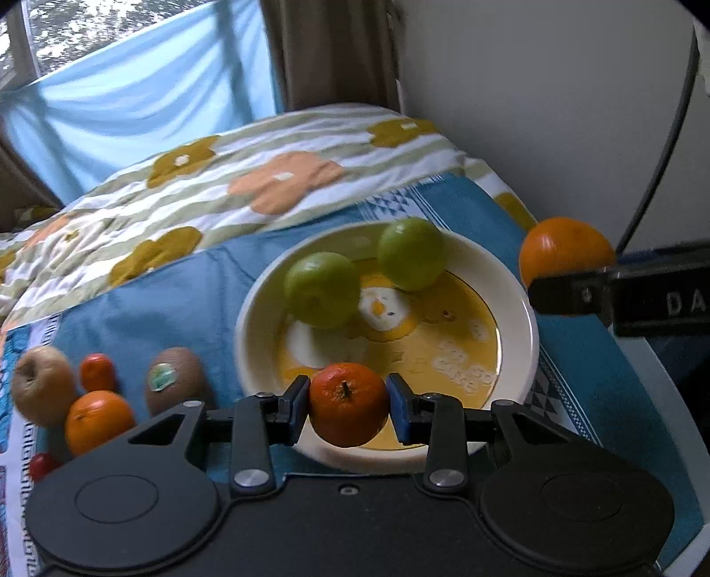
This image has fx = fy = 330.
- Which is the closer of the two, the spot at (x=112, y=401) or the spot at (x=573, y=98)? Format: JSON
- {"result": "spot at (x=112, y=401)"}
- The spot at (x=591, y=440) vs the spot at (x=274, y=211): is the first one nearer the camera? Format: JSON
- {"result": true}
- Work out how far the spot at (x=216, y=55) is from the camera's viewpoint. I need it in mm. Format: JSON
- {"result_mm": 1025}
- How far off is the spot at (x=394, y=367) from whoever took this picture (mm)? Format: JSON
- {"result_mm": 218}
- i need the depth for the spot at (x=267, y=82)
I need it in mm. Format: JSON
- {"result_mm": 1215}
